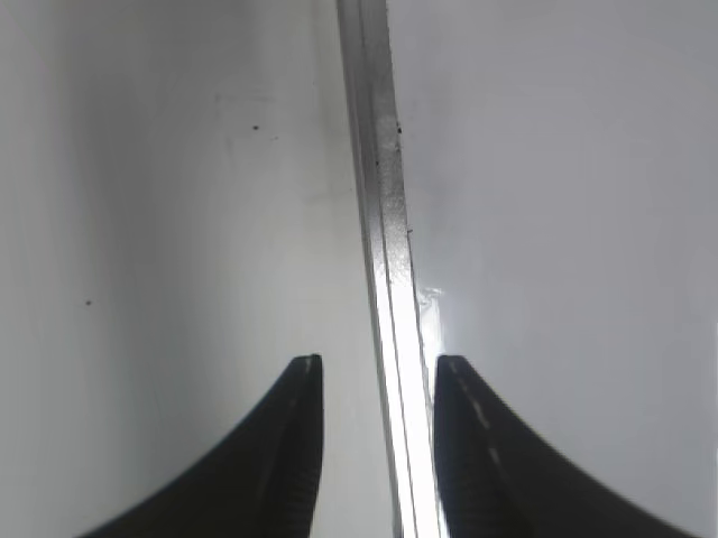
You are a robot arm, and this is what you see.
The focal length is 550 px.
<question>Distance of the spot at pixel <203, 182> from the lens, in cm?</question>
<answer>23.6 cm</answer>
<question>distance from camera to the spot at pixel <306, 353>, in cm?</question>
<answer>24.9 cm</answer>
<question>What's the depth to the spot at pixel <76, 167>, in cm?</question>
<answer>23.3 cm</answer>
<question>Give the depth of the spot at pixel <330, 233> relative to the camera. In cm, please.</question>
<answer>24.3 cm</answer>
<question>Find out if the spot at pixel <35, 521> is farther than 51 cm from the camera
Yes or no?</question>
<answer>No</answer>
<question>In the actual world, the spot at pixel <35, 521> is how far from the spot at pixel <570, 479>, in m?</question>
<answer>0.265 m</answer>
